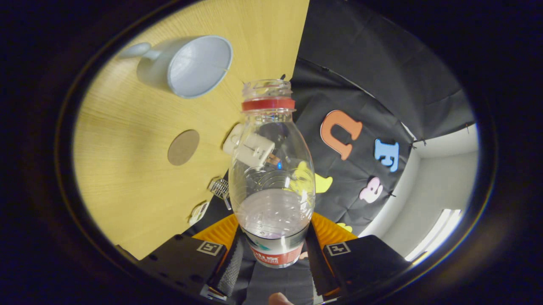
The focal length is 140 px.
Prompt: Is point column 292, row 137 more in the foreground than the round brown coaster at column 183, row 147?
Response: Yes.

Prompt: Determine whether point column 249, row 103 is positioned at a distance of less than 20 cm from the camera.
Response: Yes.

Prompt: How far back from the lens is point column 317, row 202, in centimetres? Use a full sentence.
Response: Point column 317, row 202 has a depth from the camera of 87.2 cm.

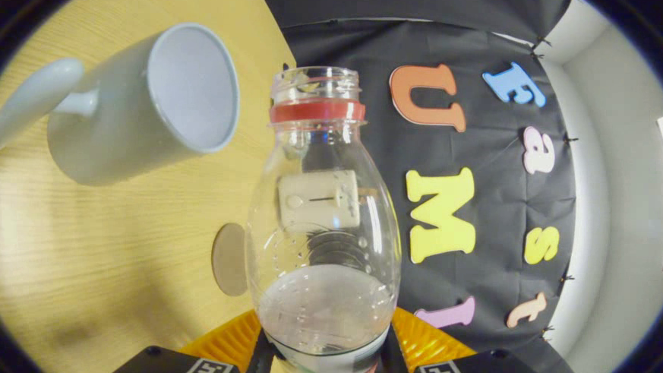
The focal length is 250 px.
Prompt: Is the black cloth wall at column 487, row 178 more in the foreground than the round brown coaster at column 228, row 260?
Response: No.

Prompt: Determine whether point column 185, row 216 is positioned at a distance of less than 20 cm from the camera.
Response: No.

Prompt: How far back from the lens is point column 349, row 343, in centimetres? Use a full sentence.
Response: Point column 349, row 343 has a depth from the camera of 7.8 cm.

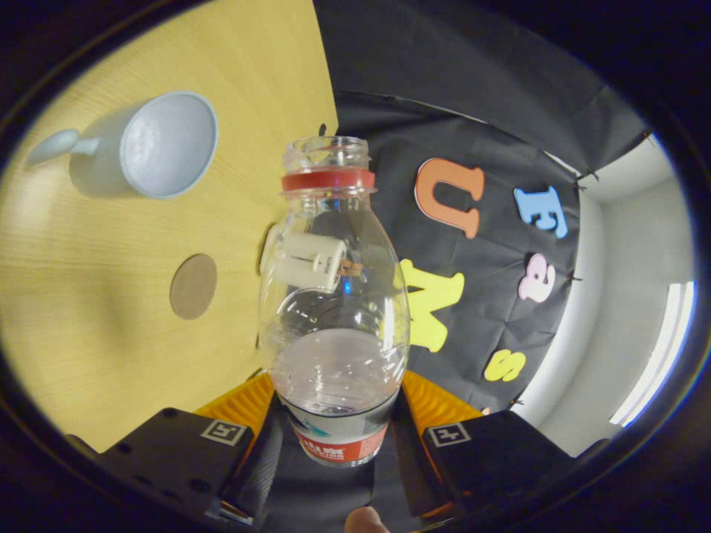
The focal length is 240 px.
Prompt: Is point column 157, row 399 more in the foreground than point column 527, row 172?
Response: Yes.

Prompt: Determine whether the round brown coaster at column 194, row 286 is positioned at a distance of less than 50 cm from the camera.
Response: Yes.

Prompt: How far back from the lens is point column 234, row 253, in centimetres? Use a full sentence.
Response: Point column 234, row 253 has a depth from the camera of 43.2 cm.

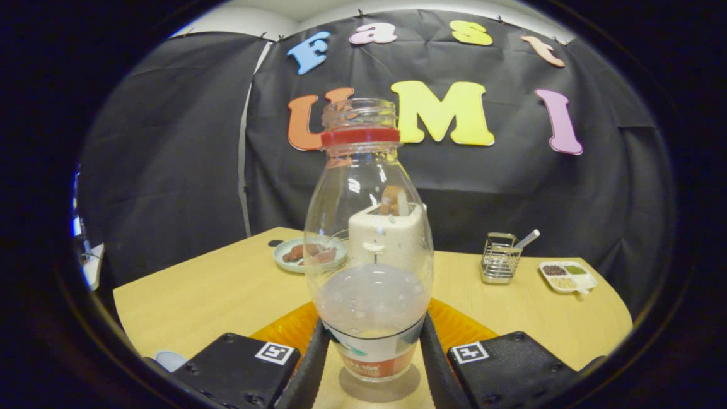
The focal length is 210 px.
Prompt: Is the orange coaster at column 289, row 327 more in the foreground than point column 504, row 225?
Response: Yes.

Prompt: Determine whether point column 432, row 190 is positioned at a distance of less than 100 cm from the camera.
Response: Yes.

Prompt: How far back from the lens is the uncapped bottle at column 367, row 248, in centimetres? Use a full sentence.
Response: The uncapped bottle at column 367, row 248 has a depth from the camera of 8.1 cm.

